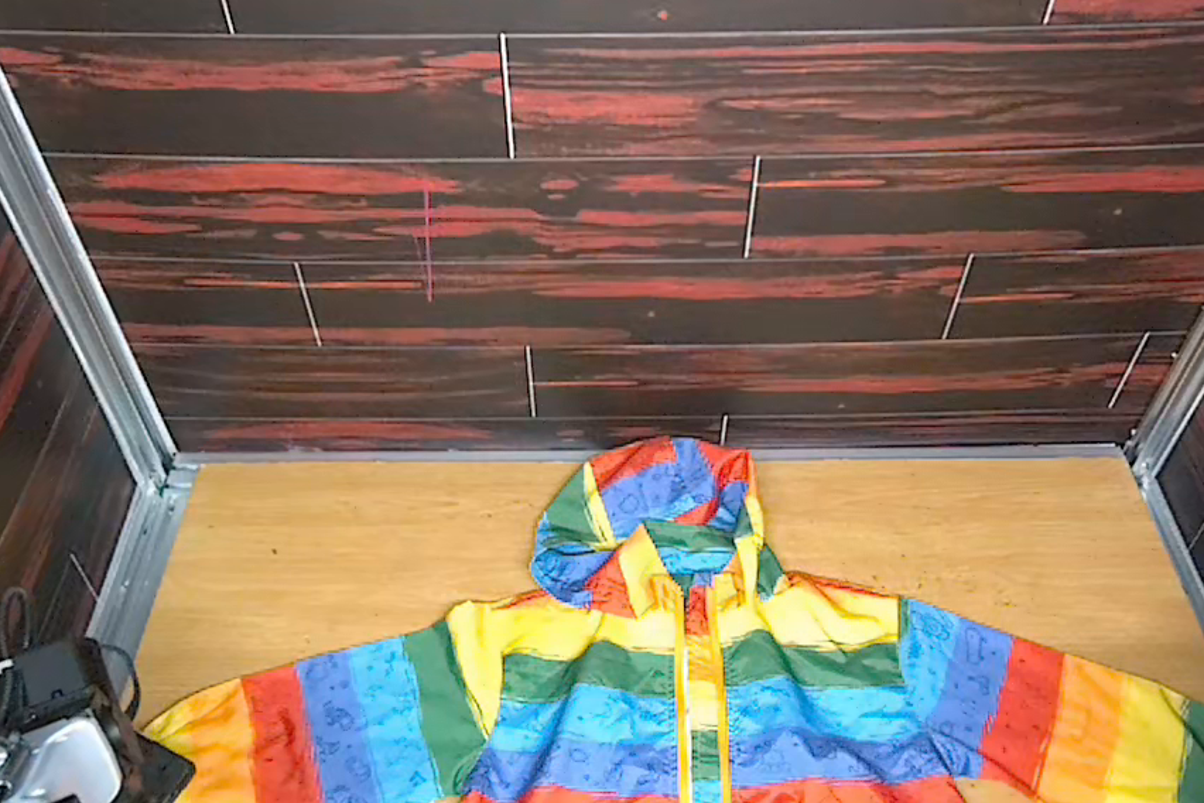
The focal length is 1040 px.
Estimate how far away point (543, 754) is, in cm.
96.4
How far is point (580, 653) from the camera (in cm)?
104.0
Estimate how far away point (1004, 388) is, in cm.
118.5
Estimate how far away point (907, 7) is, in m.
0.850
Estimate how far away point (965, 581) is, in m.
1.117
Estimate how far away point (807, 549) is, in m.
1.146
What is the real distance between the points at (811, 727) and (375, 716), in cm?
42.1
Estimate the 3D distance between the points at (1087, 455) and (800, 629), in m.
0.454
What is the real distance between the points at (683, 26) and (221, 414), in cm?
68.0
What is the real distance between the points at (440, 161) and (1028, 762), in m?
0.782
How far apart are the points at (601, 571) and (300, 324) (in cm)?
41.5
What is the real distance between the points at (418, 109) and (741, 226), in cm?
32.1
